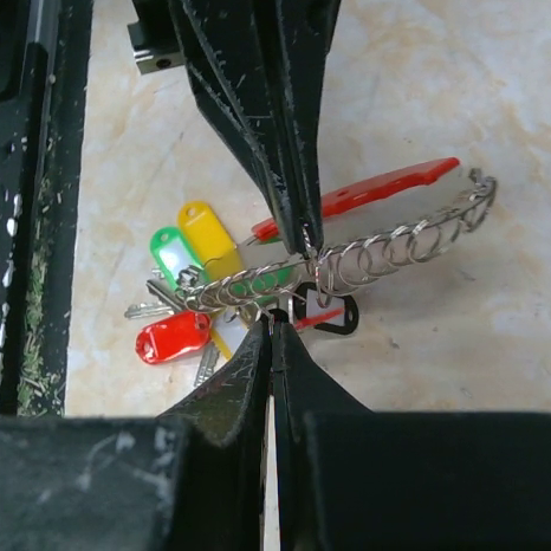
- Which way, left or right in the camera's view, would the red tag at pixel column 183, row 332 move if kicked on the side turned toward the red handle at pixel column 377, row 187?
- Left.
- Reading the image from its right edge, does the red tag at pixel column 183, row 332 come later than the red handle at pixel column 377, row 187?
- Yes.
